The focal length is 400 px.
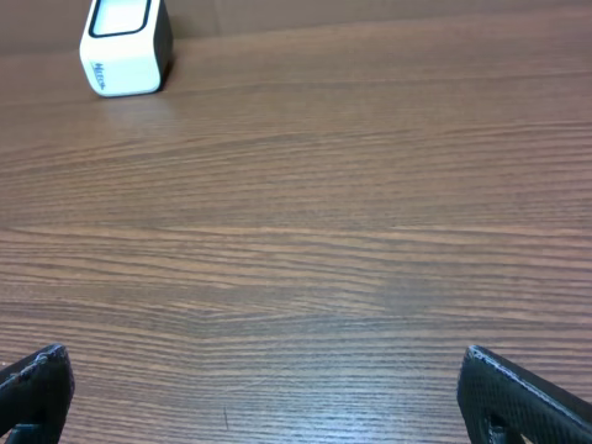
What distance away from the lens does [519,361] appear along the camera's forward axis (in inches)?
8.81

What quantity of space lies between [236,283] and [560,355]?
0.190 meters

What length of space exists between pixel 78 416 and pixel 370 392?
163 millimetres

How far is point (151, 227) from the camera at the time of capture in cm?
31.2

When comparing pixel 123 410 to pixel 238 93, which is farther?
pixel 238 93

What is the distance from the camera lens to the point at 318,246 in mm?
288

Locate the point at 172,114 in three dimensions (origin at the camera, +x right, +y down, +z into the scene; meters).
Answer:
(-0.137, -0.119, 0.431)

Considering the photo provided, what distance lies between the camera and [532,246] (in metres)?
0.275

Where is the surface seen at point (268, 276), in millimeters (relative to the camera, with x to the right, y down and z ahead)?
(-19, 37, 273)

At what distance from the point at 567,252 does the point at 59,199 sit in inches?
15.66

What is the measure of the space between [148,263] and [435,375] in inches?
7.96

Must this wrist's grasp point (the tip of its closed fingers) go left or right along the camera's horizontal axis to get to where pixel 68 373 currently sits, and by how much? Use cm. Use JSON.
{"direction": "left", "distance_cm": 4.7}

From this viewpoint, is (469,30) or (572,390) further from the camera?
(469,30)

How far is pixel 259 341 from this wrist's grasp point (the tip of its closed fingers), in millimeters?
152

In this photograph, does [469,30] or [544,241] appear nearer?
[544,241]

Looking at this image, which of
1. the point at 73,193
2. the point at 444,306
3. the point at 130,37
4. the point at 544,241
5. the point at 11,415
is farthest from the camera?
the point at 130,37

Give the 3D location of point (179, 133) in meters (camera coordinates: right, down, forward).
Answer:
(-0.120, -0.091, 0.402)

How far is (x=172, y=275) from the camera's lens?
10.99 inches

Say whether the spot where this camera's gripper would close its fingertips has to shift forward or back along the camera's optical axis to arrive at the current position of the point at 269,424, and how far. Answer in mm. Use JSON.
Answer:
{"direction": "forward", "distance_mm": 114}

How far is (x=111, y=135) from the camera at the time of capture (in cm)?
41.1

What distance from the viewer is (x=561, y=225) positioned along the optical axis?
0.286 m

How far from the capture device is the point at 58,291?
275 millimetres

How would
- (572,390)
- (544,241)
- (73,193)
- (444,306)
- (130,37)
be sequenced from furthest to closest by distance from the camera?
1. (130,37)
2. (73,193)
3. (544,241)
4. (444,306)
5. (572,390)

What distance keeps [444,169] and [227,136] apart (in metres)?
0.201

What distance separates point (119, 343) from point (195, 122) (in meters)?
0.248

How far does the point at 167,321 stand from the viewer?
254 millimetres

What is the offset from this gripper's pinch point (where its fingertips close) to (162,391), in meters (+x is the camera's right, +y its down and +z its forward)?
(-0.068, 0.063, 0.128)
